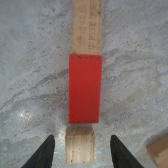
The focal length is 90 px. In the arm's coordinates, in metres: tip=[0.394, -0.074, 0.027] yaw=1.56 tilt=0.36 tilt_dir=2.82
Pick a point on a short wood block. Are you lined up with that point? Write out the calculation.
Short wood block: pixel (80, 146)
Spot straight below the gripper: (83, 138)
Offset right in the picture ≈ -0.003 m
Offset up in the picture ≈ -0.006 m
Picture right, in the arm's axes = (cos(yaw), sin(yaw)) = (cos(1.56), sin(1.56)) = (0.011, 1.000)
Picture up, in the arm's axes = (-sin(yaw), cos(yaw)) = (-1.000, 0.011)
Move = offset right · picture right + offset up · picture up = -0.003 · (0.011, 1.000) + (-0.006) · (-1.000, 0.011) = (0.006, -0.003) m
Goal = tip + move = (0.394, -0.074) + (0.006, -0.003) = (0.400, -0.077) m
Length of the move = √(0.006² + (-0.003)²) = 0.007 m
Lined up (within 0.02 m)? 0.007 < 0.02, so yes
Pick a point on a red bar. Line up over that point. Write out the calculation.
Red bar: pixel (84, 88)
Spot straight below the gripper: (83, 138)
Offset right in the picture ≈ 0.001 m
Offset up in the picture ≈ 0.049 m
Picture right, in the arm's axes = (cos(yaw), sin(yaw)) = (cos(1.56), sin(1.56)) = (0.011, 1.000)
Picture up, in the arm's axes = (-sin(yaw), cos(yaw)) = (-1.000, 0.011)
Move = offset right · picture right + offset up · picture up = 0.001 · (0.011, 1.000) + 0.049 · (-1.000, 0.011) = (-0.049, 0.002) m
Goal = tip + move = (0.394, -0.074) + (-0.049, 0.002) = (0.345, -0.072) m
Length of the move = √((-0.049)² + 0.002²) = 0.049 m
Lined up before moving (within 0.02 m)? 0.049 ≥ 0.02, so no
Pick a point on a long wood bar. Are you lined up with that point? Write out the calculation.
Long wood bar: pixel (87, 26)
Spot straight below the gripper: (83, 138)
Offset right in the picture ≈ 0.004 m
Offset up in the picture ≈ 0.097 m
Picture right, in the arm's axes = (cos(yaw), sin(yaw)) = (cos(1.56), sin(1.56)) = (0.011, 1.000)
Picture up, in the arm's axes = (-sin(yaw), cos(yaw)) = (-1.000, 0.011)
Move = offset right · picture right + offset up · picture up = 0.004 · (0.011, 1.000) + 0.097 · (-1.000, 0.011) = (-0.097, 0.005) m
Goal = tip + move = (0.394, -0.074) + (-0.097, 0.005) = (0.297, -0.069) m
Length of the move = √((-0.097)² + 0.005²) = 0.097 m
Lined up (within 0.02 m)? 0.097 ≥ 0.02, so no
